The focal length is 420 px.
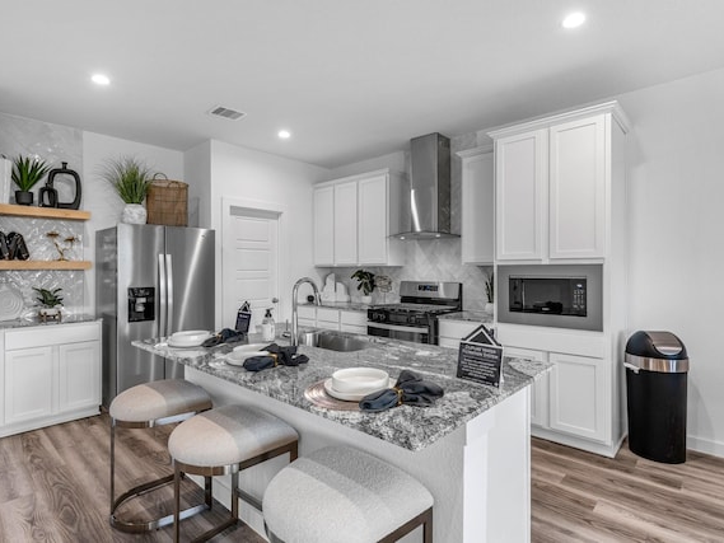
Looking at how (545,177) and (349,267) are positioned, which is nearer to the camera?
(545,177)

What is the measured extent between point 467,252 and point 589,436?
1.79 m

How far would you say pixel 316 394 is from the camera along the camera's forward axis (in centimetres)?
140

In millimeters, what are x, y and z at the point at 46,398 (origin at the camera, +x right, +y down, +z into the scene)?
(-2635, 1063, 3470)

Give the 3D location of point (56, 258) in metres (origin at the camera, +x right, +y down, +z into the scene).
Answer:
(-2.90, -0.12, 3.94)

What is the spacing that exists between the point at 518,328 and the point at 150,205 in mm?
3635

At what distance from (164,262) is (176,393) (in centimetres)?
214

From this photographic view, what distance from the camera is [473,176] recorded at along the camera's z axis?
3.91 metres

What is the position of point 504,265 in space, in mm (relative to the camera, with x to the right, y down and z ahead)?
(1181, -52, 3476)

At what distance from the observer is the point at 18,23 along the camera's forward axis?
7.69ft

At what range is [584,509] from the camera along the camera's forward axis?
90.0 inches

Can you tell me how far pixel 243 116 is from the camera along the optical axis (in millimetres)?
3779

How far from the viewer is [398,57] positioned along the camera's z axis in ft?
8.97

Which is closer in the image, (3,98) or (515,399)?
(515,399)

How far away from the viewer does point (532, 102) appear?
3443 mm

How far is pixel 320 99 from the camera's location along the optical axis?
3.42 m

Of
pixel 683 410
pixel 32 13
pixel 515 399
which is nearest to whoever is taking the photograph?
pixel 515 399

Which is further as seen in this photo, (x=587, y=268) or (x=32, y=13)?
(x=587, y=268)

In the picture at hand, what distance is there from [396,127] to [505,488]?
3.33 meters

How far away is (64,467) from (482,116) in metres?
4.20

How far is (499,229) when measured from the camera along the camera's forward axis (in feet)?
11.2

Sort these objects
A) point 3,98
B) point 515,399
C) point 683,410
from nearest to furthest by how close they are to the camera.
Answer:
1. point 515,399
2. point 683,410
3. point 3,98

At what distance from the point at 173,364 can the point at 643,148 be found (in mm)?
4448
